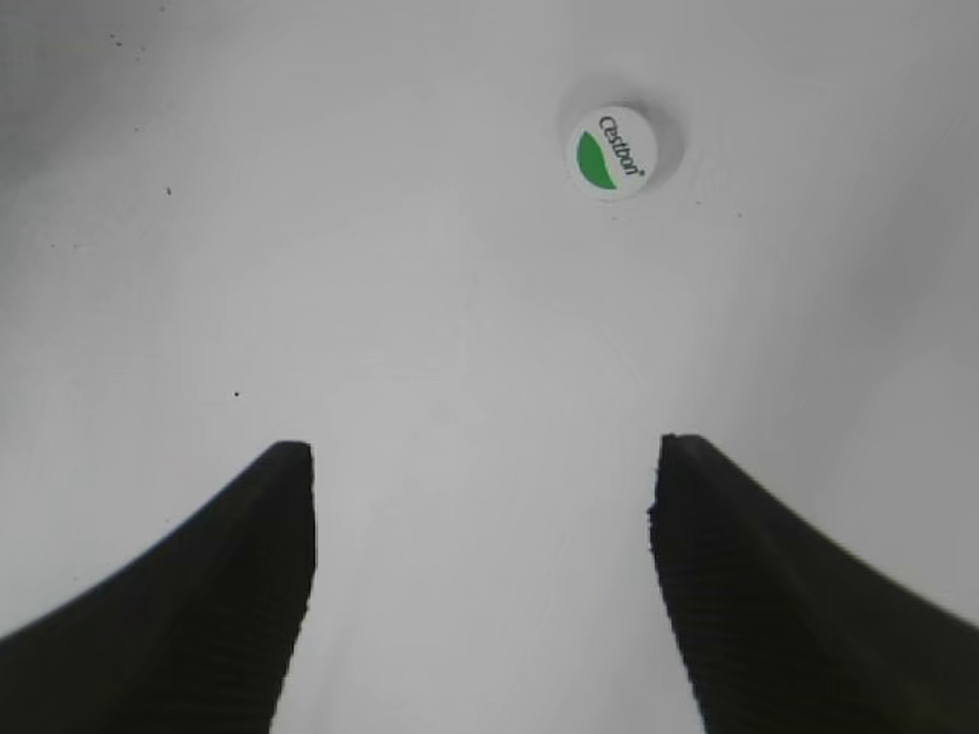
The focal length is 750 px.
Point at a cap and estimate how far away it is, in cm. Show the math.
Pixel: (612, 149)
Edge pixels: (584, 118), (649, 183)
Apparent size = √((649 - 584)² + (183 - 118)²) = 92 px
Actual size ≈ 3.0 cm
Distance = focal length · actual size / apparent size = 750 · 3.0 / 92 = 24.5 cm
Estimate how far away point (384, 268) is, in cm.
27.3
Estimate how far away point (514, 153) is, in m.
0.257
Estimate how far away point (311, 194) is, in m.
0.271
